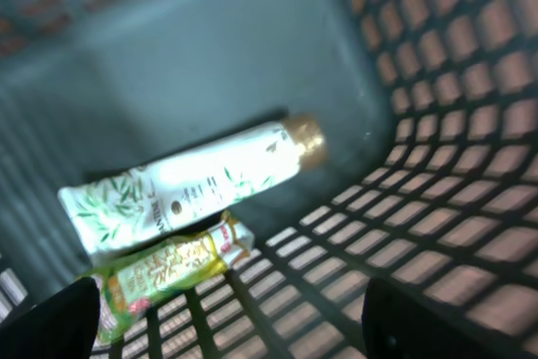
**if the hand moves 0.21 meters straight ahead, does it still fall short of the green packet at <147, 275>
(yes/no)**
no

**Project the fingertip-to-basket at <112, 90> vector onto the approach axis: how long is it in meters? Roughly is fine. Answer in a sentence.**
That'd be 0.20 meters.

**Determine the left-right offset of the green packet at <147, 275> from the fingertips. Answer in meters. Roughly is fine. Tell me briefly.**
Around 0.05 meters to the left.

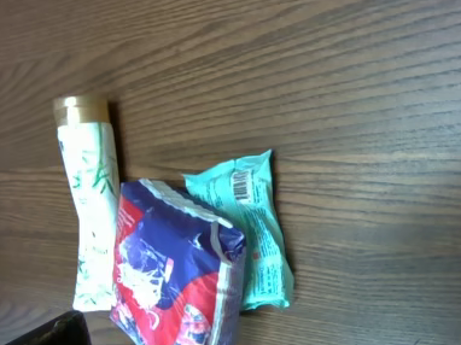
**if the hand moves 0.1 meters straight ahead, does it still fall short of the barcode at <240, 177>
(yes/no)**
yes

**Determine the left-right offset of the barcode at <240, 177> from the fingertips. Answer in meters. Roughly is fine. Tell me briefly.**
Around 0.03 meters to the left.

